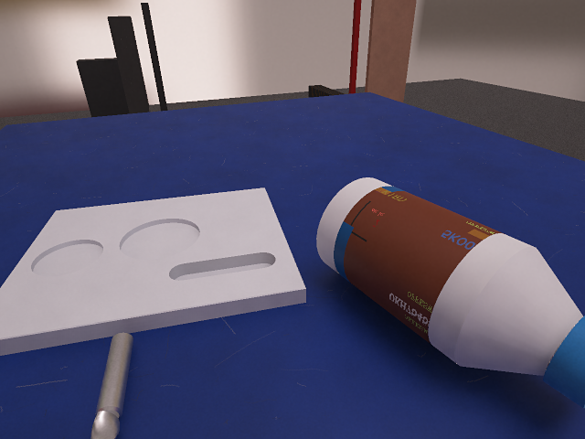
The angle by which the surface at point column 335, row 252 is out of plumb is 0 degrees.
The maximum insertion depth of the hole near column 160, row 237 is 0.4 cm.
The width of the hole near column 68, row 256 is 4.0 cm.
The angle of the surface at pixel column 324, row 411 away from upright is 90 degrees.
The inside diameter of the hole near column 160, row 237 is 5.2 cm.
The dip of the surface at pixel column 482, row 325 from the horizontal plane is 74 degrees.
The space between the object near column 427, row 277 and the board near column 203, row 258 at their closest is 1.5 cm.
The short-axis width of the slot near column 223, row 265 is 1.6 cm.
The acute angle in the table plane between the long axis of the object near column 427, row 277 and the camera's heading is 34 degrees.
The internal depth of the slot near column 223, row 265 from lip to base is 0.8 cm.
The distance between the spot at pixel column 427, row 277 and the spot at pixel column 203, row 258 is 13.2 cm.
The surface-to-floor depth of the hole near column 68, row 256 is 0.3 cm.
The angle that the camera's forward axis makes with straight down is 61 degrees.
